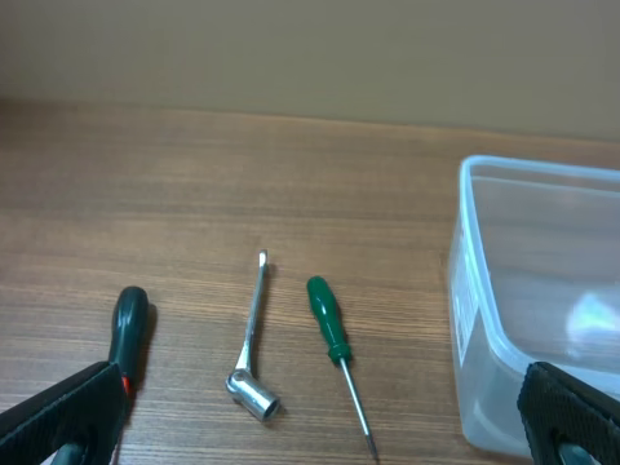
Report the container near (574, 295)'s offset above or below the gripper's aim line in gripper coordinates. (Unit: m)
Down by 0.123 metres.
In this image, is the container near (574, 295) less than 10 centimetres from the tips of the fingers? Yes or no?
No.
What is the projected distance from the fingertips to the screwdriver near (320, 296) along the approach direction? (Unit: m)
Around 0.188 metres.
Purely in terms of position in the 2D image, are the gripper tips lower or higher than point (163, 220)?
Lower.
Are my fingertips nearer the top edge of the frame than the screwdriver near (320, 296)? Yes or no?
No.
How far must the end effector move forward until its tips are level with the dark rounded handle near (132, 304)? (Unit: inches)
Around 6.4 inches.
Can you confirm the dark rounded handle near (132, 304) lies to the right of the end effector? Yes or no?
No.
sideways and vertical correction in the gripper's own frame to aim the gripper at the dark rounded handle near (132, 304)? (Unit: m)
Left by 0.132 metres, then down by 0.096 metres.
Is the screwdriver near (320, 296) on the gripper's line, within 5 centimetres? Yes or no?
No.
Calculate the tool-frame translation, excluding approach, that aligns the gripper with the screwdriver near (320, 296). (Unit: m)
Left by 0.004 metres, then down by 0.106 metres.
